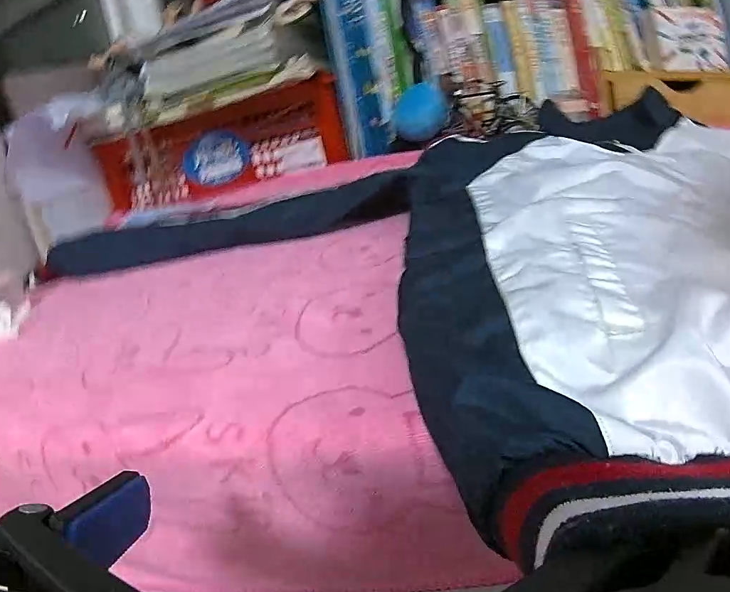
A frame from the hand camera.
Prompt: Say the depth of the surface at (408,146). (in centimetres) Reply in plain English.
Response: Measured from the camera, the surface at (408,146) is 66.5 centimetres away.

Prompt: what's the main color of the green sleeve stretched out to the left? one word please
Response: navy

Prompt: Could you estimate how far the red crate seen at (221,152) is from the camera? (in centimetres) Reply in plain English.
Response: From where the picture was taken, the red crate seen at (221,152) is about 68.6 centimetres away.

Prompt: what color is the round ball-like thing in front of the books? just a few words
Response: bright blue

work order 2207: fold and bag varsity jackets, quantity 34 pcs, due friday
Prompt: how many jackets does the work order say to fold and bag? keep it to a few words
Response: 34 pcs

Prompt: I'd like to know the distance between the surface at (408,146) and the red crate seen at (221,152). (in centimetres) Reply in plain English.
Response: The Euclidean distance from the surface at (408,146) to the red crate seen at (221,152) measures 24.8 centimetres.

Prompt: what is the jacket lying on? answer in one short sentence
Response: it's lying on a pink cloth with faint cartoon-like outlines on it.

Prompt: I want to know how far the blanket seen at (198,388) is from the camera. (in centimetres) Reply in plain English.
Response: The camera sees the blanket seen at (198,388) at a depth of 22.2 centimetres.

